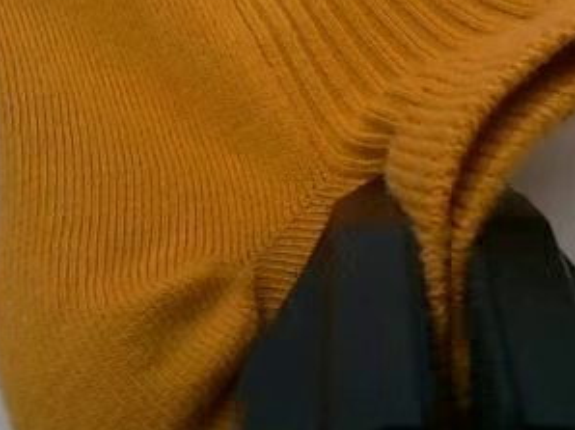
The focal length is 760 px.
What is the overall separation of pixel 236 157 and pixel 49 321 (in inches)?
1.23

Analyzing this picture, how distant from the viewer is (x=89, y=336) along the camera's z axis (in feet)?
0.28

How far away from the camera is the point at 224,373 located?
0.275ft

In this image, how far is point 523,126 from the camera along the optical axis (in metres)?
0.08

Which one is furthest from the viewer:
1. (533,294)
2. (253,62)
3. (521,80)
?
(253,62)

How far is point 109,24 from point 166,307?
5.1 cm

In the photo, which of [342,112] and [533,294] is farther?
[342,112]

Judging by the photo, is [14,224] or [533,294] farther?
[14,224]

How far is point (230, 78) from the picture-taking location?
0.11 m

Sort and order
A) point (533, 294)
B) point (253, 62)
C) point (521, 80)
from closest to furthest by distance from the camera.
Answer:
point (533, 294)
point (521, 80)
point (253, 62)

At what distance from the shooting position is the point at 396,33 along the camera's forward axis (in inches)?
4.11

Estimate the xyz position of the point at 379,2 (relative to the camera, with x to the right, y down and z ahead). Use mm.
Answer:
(13, -31, 108)

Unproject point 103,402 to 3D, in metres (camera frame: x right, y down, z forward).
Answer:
(-0.019, 0.019, 0.084)

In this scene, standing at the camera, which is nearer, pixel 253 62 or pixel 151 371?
pixel 151 371

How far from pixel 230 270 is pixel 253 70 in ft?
0.10

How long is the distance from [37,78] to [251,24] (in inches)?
1.26

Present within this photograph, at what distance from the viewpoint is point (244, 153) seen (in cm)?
10.4

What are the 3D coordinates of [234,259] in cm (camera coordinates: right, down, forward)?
(-0.6, 0.5, 9.4)

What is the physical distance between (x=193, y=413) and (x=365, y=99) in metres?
0.04

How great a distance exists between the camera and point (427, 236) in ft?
0.24

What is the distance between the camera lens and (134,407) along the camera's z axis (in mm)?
82

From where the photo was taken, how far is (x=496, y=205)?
0.07 meters
